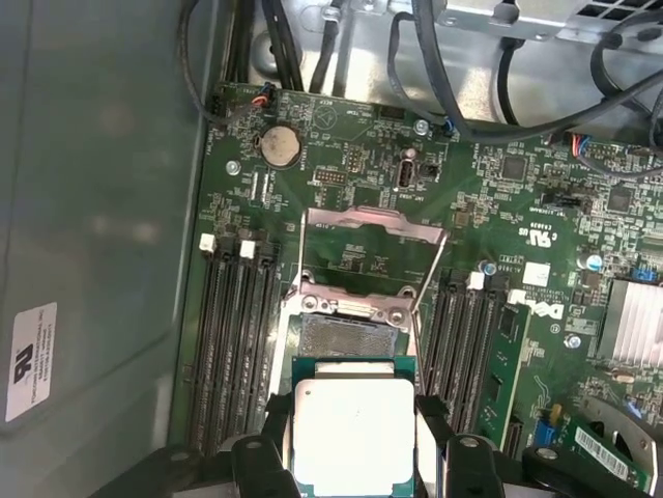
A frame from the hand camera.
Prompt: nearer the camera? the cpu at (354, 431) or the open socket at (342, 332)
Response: The cpu sits closer.

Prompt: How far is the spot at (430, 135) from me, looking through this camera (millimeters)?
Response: That's 216 millimeters.

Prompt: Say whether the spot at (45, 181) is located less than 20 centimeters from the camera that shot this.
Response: yes

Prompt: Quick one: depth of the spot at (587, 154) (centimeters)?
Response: Its depth is about 21.5 centimeters.

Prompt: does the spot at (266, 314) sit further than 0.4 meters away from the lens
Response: no

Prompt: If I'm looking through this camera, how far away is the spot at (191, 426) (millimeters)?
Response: Its depth is about 230 millimeters.

